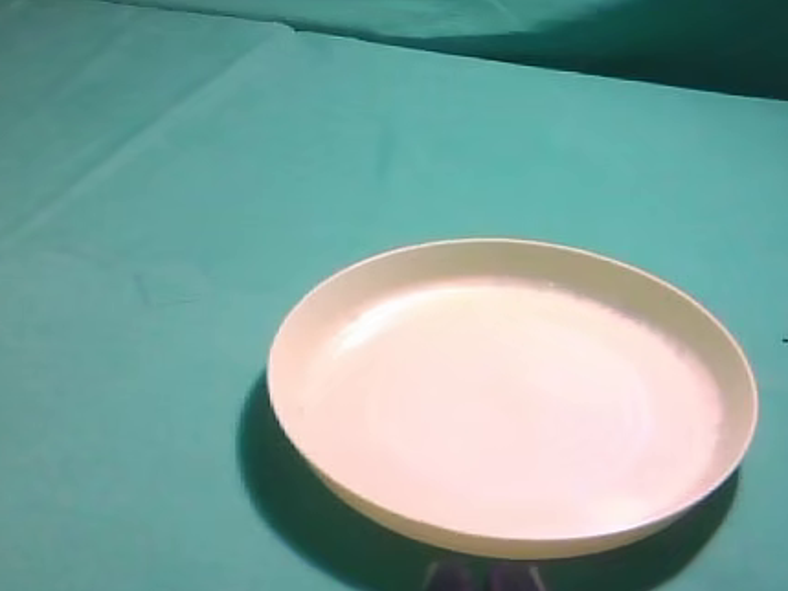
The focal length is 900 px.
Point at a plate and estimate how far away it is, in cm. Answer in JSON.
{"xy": [502, 397], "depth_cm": 35.9}
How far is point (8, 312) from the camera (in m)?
0.386
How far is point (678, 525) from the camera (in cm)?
31.1
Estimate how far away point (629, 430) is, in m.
0.347
